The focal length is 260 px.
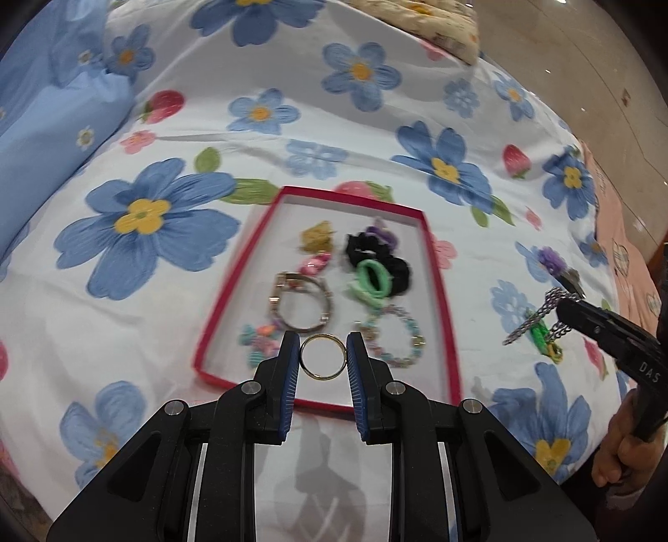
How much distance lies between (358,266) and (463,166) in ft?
1.57

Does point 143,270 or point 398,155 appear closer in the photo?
point 143,270

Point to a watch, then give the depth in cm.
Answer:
[301,302], 25.2 cm

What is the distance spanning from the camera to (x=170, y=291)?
22.3 centimetres

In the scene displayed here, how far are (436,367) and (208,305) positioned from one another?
223mm

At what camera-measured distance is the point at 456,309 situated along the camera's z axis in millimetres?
273

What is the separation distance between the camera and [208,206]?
12.38 inches

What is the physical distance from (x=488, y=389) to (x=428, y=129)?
56.0 centimetres

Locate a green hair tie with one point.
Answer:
[371, 281]

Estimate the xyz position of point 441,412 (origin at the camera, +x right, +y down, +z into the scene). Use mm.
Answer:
(39, 45, 69)

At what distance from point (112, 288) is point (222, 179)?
234 mm

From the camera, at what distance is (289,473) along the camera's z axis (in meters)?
0.12

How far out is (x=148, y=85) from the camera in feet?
1.23

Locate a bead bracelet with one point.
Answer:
[395,338]

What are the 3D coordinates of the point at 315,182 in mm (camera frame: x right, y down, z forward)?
(-11, -154, 414)

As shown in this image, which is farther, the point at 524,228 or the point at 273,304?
the point at 524,228

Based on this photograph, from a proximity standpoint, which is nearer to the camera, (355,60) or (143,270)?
(143,270)

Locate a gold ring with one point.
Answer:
(323, 357)

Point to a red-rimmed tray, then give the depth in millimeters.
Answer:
[439,287], 259 millimeters

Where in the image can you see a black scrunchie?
[378, 257]

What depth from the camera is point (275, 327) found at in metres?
0.22

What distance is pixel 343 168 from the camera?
1.436 ft

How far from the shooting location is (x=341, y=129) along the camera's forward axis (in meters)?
0.48
